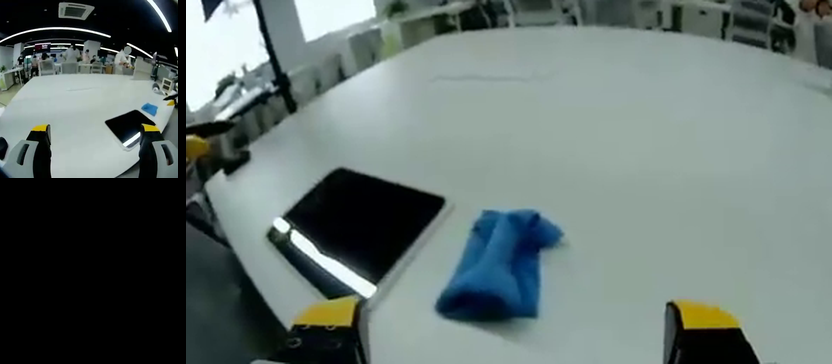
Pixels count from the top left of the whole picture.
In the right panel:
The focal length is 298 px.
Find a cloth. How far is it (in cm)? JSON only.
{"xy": [498, 263], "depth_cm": 19.3}
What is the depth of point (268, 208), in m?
0.358
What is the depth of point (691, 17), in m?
2.134
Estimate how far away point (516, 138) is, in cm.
39.7
